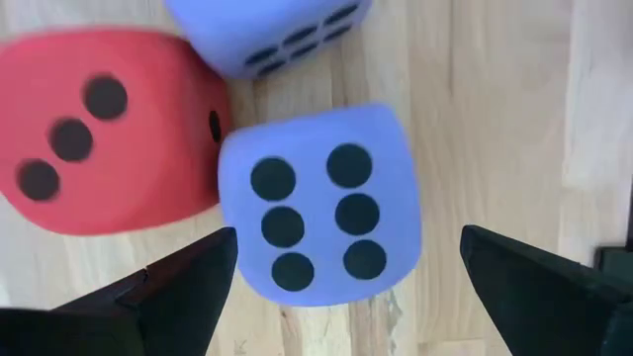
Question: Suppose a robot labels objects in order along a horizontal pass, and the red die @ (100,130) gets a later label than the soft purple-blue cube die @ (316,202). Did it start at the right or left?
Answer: Right.

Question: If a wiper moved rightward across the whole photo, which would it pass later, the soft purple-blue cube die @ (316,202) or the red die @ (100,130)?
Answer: The soft purple-blue cube die.

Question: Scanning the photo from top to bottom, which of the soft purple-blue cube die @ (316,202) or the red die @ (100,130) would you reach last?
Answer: The soft purple-blue cube die.

